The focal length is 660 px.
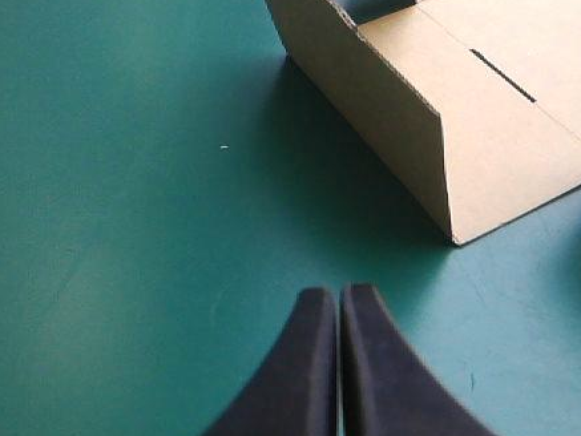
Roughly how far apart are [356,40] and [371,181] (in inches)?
3.34

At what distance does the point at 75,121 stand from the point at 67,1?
5.01 inches

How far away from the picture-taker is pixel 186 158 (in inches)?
14.18

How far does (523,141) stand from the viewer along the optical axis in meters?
0.35

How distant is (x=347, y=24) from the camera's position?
0.930ft

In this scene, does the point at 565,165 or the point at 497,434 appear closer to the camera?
the point at 497,434

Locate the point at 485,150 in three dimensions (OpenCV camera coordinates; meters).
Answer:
(0.107, -0.037, 0.352)

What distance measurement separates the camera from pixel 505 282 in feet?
0.99

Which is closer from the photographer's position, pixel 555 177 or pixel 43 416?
pixel 43 416

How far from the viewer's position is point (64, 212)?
0.34m

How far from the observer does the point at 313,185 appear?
344 millimetres

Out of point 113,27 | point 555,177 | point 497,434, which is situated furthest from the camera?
point 113,27

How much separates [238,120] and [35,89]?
4.98 inches

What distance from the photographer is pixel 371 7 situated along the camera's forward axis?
0.44 m

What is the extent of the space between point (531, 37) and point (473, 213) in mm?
159

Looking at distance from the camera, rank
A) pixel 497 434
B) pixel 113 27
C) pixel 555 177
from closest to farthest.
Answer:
pixel 497 434, pixel 555 177, pixel 113 27

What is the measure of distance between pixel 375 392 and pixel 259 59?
35.2 centimetres

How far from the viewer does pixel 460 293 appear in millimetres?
300

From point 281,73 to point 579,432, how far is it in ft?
0.83

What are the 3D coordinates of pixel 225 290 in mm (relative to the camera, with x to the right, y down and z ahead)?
(-30, 33, 307)

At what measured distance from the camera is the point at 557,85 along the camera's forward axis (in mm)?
383

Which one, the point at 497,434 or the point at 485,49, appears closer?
the point at 497,434

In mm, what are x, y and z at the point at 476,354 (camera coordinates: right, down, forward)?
(79, 58, 282)
